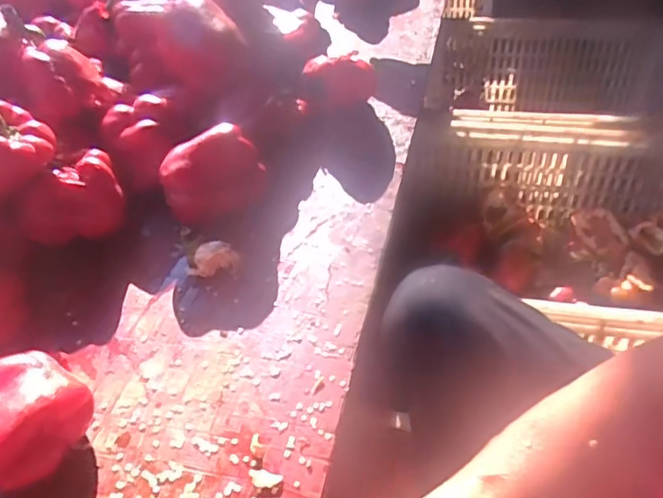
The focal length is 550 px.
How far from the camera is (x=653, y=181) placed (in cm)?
80.6

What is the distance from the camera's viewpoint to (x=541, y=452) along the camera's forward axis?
31.7cm

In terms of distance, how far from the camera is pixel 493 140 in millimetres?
840

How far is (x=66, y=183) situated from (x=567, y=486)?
52.3cm

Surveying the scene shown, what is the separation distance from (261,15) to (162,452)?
1.993 feet

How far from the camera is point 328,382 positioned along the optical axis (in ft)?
1.611

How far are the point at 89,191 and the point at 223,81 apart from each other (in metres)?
0.213

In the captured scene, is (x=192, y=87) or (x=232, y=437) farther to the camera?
(x=192, y=87)

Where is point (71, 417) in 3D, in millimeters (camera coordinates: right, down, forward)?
(-191, 123, 441)

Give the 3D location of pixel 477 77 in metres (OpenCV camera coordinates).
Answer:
(0.337, -0.395, 1.228)

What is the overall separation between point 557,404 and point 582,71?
98.3 centimetres

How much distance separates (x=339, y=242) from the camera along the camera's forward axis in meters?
0.602

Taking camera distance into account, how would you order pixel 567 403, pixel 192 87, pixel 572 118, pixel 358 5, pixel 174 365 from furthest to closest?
pixel 358 5
pixel 572 118
pixel 192 87
pixel 174 365
pixel 567 403

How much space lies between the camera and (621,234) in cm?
85.1

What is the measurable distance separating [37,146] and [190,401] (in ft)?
0.940

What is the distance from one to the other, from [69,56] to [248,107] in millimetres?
208

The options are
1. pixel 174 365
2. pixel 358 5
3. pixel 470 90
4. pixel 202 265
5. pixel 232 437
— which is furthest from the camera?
pixel 470 90

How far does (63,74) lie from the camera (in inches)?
25.10

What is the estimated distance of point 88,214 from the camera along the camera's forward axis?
0.595 meters

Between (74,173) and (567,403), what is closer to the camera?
(567,403)

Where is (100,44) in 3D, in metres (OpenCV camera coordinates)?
(-0.317, -0.284, 0.771)

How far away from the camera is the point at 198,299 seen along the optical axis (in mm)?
566
